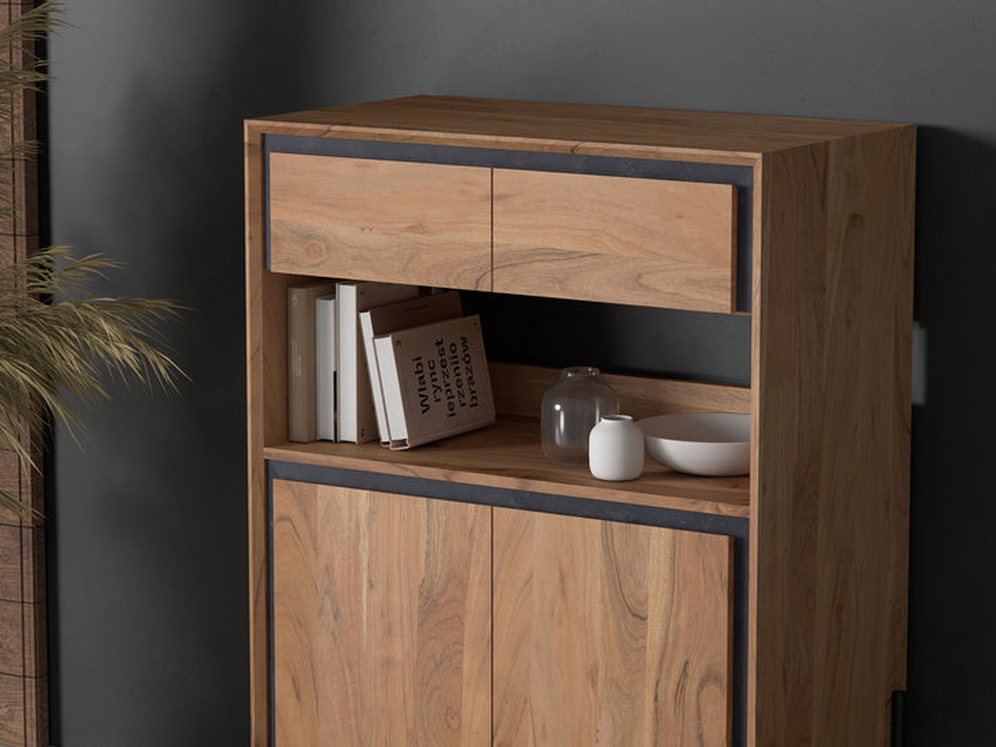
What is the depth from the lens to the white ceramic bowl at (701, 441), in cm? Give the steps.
Edges: (644, 442), (751, 442)
Actual size across the line of sight ≈ 17.5 cm
Size in pixels = 751 - 644 = 107 px
Focal length ≈ 2580 px
Depth = focal length * actual size / size in pixels = 2580 * 17.5 / 107 = 422.0 cm
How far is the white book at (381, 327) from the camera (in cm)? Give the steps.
Edges: (399, 301), (399, 448)
Actual size across the line of sight ≈ 26.6 cm
Size in pixels = 448 - 301 = 147 px
Depth = focal length * actual size / size in pixels = 2580 * 26.6 / 147 = 466.9 cm
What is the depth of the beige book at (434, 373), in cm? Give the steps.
Edges: (424, 325), (445, 438)
Actual size across the line of sight ≈ 20.9 cm
Size in pixels = sqrt((445 - 424)^2 + (438 - 325)^2) = 115 px
Depth = focal length * actual size / size in pixels = 2580 * 20.9 / 115 = 468.9 cm
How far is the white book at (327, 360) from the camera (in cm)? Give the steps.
Edges: (325, 296), (326, 441)
Actual size across the line of sight ≈ 26.3 cm
Size in pixels = sqrt((326 - 325)^2 + (441 - 296)^2) = 145 px
Depth = focal length * actual size / size in pixels = 2580 * 26.3 / 145 = 468.0 cm
